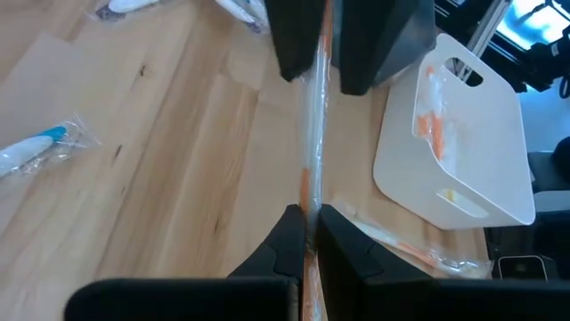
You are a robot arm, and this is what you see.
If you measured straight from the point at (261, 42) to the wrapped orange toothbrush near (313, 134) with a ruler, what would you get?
24.7cm
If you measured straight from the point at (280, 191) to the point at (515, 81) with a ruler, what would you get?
61.2cm
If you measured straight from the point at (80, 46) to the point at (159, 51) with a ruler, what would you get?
5.9cm
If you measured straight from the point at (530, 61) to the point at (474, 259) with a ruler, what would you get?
48.8cm
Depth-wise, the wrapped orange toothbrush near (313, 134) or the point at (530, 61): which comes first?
The wrapped orange toothbrush near (313, 134)
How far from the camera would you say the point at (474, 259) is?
33.5cm
